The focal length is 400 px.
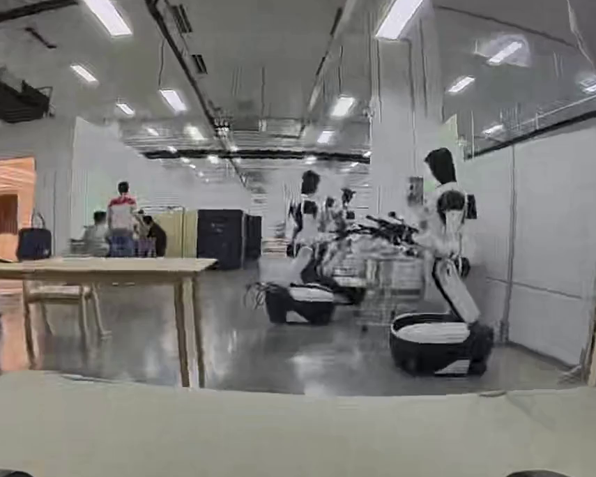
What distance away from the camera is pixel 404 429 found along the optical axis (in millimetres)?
867

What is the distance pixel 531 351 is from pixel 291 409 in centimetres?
283.2

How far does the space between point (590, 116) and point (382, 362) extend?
7695 mm

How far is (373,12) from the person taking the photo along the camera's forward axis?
6172mm

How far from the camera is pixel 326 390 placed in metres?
2.252

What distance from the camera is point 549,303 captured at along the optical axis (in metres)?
2.737

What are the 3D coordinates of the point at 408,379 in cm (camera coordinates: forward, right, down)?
(246.4, 75.0, 91.8)

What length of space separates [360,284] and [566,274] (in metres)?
2.752

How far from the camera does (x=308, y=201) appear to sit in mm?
3908

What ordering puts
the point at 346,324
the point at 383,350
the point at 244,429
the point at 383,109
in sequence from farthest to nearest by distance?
the point at 383,109 > the point at 346,324 > the point at 383,350 > the point at 244,429

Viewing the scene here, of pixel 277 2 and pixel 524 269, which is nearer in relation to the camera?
pixel 524 269

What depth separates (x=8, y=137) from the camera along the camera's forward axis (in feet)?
20.561

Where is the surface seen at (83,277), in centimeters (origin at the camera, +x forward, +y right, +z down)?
(172.6, -103.6, 17.0)

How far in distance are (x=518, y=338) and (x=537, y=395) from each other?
235.0 cm

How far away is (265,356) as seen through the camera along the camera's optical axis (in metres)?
2.955

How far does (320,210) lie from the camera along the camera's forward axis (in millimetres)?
4004

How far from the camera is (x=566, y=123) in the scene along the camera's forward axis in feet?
24.430

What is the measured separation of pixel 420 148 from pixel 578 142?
11.833ft

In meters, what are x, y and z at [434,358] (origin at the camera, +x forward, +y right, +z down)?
(2.440, 0.912, 0.773)

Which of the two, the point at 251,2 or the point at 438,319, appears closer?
the point at 438,319

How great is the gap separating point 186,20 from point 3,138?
13.946 ft

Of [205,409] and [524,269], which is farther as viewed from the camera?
[524,269]

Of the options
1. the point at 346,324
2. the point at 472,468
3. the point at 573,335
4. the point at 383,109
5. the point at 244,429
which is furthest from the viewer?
the point at 383,109
